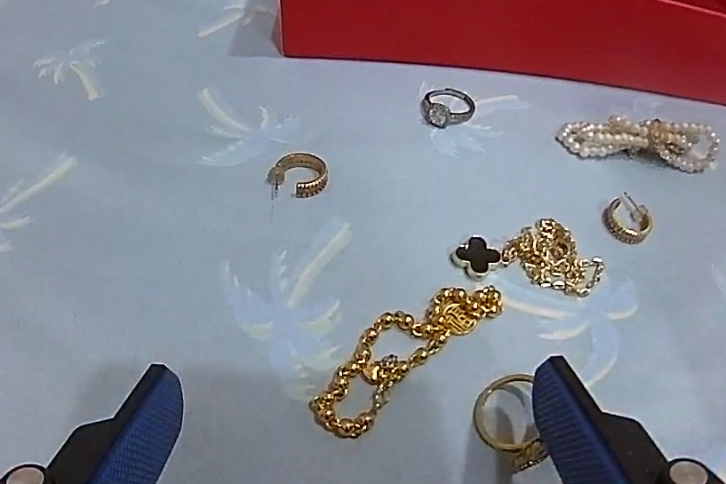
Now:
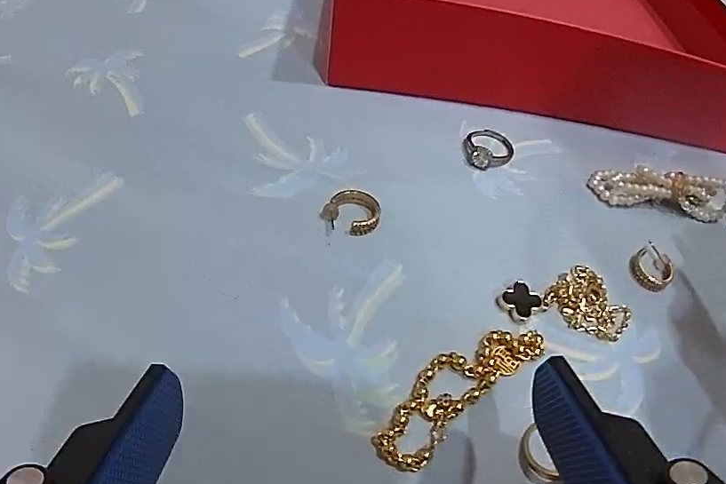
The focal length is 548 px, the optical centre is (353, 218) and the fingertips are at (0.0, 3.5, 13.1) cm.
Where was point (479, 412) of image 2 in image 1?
[428, 374]
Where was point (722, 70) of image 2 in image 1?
[702, 15]
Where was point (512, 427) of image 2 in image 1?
[464, 391]
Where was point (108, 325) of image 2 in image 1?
[59, 300]
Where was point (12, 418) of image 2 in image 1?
out of view
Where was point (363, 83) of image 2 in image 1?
[321, 53]
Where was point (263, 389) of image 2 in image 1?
[201, 355]
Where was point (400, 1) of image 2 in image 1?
out of view
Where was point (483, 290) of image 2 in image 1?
[437, 247]
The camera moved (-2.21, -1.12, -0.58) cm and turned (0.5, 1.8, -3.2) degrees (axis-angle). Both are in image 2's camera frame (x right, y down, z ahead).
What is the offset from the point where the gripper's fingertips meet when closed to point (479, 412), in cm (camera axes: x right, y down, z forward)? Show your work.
In image 1: (428, 374)
Lens distortion: too large to triangulate
Depth ≈ 14.1 cm
Right of the camera ≈ 3.5 cm
Down from the camera ≈ 5.3 cm
From the fingertips = (right, down, depth) − fingertips = (3.5, 5.3, 14.1) − (0.0, 3.5, 13.1) = (3.5, 1.8, 1.0) cm
Between the fingers? no
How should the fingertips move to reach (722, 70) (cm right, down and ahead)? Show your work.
In image 1: (702, 15)
Lens distortion: too large to triangulate
Depth ≈ 20.6 cm
Right of the camera ≈ 17.1 cm
Down from the camera ≈ -6.9 cm
From the fingertips = (right, down, depth) − fingertips = (17.1, -6.9, 20.6) − (0.0, 3.5, 13.1) = (17.1, -10.4, 7.5) cm
Between the fingers? no
